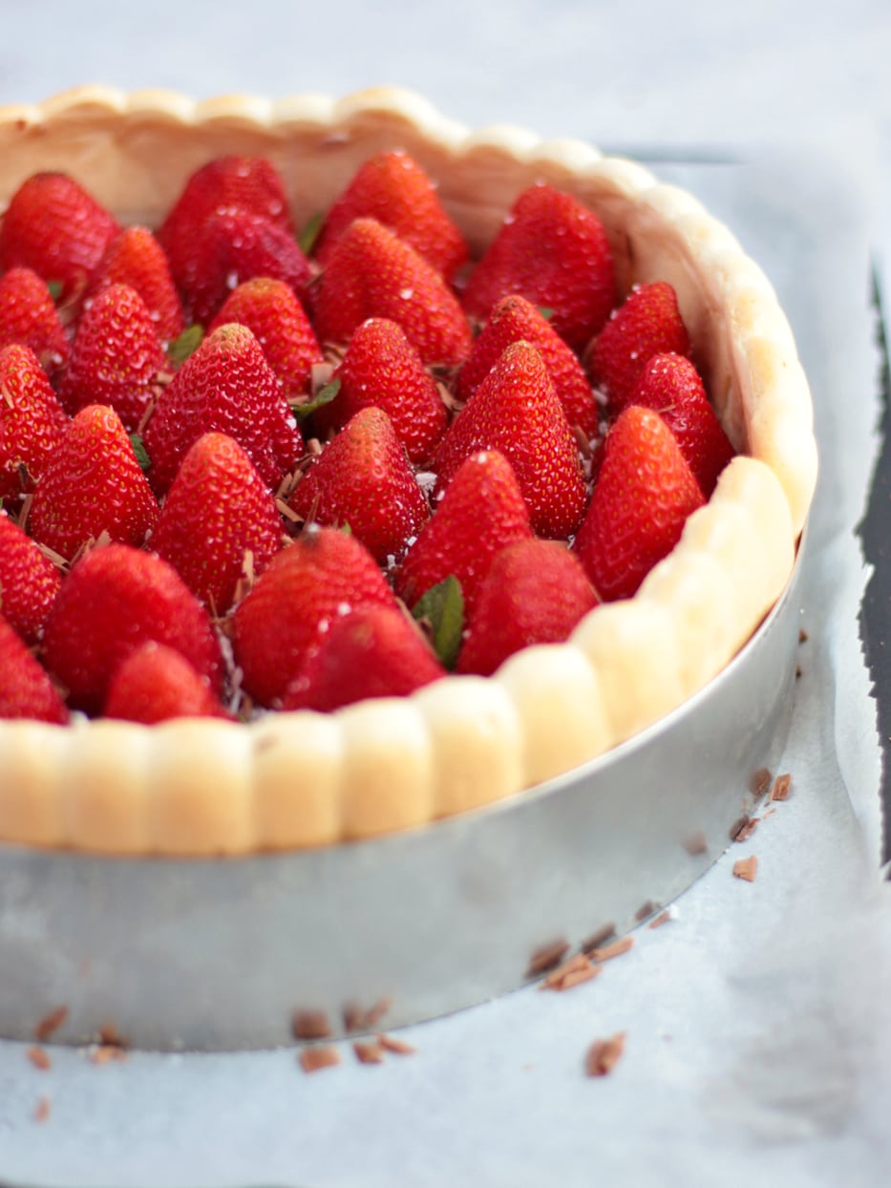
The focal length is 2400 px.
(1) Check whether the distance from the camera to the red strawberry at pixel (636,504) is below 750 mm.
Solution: Yes
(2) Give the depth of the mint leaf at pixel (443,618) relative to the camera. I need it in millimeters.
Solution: 439 mm
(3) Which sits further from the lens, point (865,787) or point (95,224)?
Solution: Point (95,224)
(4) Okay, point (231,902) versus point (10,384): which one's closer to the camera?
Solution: Point (231,902)
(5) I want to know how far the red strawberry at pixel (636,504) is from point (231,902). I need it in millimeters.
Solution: 110 mm
